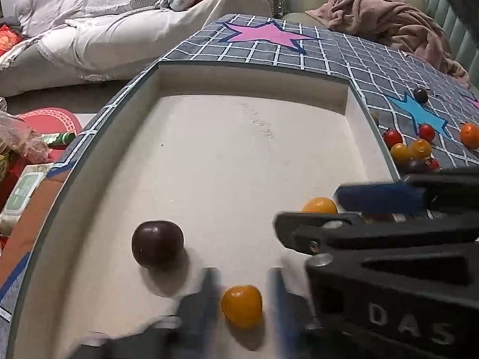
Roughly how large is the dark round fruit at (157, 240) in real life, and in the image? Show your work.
Actual size ≈ 2.4 cm
Edge pixels: (157, 220), (157, 268)
Size in the image = 268 - 220 = 48 px
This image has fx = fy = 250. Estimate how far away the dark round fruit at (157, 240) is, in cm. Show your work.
Depth = focal length * actual size / size in the image = 250 * 2.4 / 48 = 12.5 cm
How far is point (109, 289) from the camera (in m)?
0.122
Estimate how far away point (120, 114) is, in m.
0.176
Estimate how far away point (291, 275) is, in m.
0.135
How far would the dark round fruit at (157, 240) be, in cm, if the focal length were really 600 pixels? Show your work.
Depth = focal length * actual size / size in the image = 600 * 2.4 / 48 = 30.0 cm
